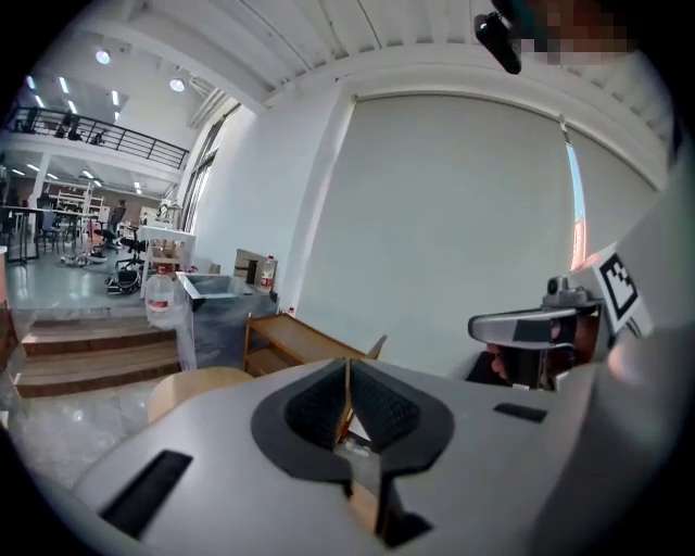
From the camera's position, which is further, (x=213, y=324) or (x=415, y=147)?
(x=415, y=147)

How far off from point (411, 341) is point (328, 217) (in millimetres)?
979

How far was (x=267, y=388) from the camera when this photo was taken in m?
0.062

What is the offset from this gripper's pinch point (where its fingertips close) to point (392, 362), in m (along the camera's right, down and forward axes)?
(0.269, 0.470, 0.821)

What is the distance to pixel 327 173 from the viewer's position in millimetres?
1103

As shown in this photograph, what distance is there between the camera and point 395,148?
0.929 m

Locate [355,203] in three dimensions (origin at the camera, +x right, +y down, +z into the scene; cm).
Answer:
(5.3, -49.8, 104.5)

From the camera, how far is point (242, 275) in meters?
1.157

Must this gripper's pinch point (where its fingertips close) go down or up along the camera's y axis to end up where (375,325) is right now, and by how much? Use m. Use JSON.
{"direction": "down", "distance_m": 0.239}

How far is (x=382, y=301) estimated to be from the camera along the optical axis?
96.2 centimetres

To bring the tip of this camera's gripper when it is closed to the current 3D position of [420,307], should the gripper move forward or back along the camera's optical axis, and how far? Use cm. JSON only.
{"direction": "forward", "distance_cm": 76.6}

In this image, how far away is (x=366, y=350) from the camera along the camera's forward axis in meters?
0.998

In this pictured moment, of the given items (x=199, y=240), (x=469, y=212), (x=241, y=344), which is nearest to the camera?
(x=469, y=212)

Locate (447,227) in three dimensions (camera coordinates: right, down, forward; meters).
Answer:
(0.561, -0.282, 0.817)

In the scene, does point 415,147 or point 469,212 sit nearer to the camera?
point 469,212

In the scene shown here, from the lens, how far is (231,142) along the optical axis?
1.687 meters

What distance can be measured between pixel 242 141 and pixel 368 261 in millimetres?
2239

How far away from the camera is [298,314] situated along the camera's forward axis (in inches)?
47.79

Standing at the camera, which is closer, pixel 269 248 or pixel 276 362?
pixel 276 362

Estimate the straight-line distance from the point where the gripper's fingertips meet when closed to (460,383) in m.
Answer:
0.067

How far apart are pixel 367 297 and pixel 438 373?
2.090 ft

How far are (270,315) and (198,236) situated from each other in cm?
221.9

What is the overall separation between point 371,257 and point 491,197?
808mm

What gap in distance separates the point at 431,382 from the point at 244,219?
5.475 feet

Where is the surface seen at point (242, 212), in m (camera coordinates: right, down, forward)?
(-0.985, -0.615, 1.330)

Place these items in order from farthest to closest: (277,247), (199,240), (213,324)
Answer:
(199,240)
(277,247)
(213,324)

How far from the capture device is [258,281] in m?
1.075
